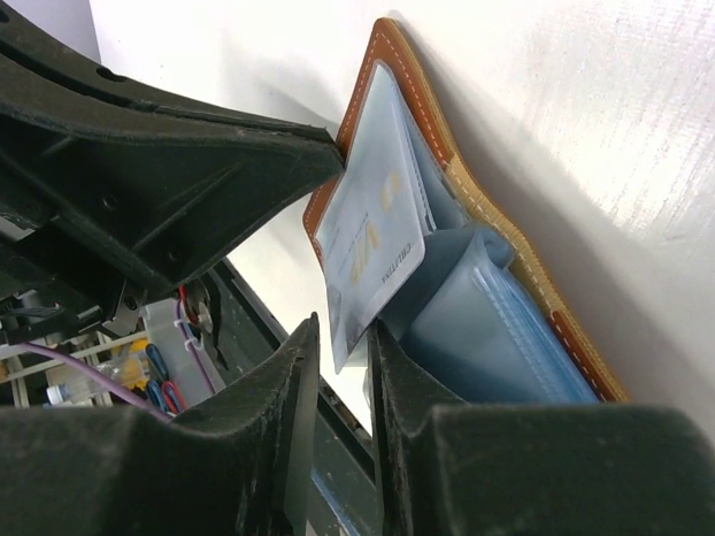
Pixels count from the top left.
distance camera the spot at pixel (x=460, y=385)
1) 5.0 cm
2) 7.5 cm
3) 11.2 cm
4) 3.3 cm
3
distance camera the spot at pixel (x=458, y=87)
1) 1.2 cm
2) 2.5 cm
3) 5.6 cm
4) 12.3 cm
4
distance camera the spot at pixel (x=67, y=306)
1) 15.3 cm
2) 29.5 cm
1
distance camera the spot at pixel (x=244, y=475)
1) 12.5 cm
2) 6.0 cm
2
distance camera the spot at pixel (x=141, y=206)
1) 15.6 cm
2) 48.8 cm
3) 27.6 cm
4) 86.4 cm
1
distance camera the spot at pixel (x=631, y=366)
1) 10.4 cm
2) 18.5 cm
1
